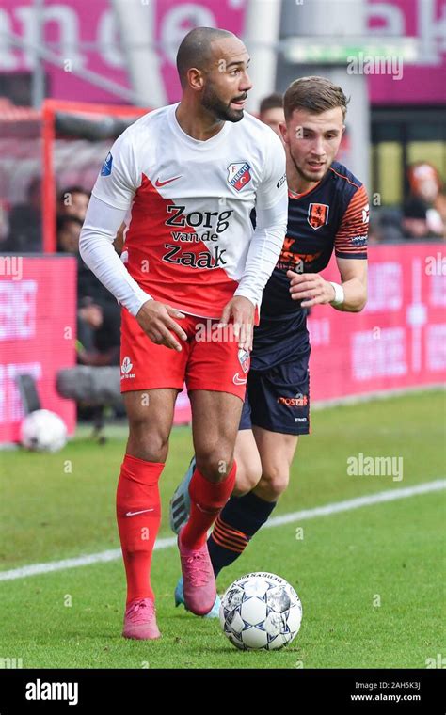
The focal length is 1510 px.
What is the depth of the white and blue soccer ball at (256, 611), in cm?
568.8
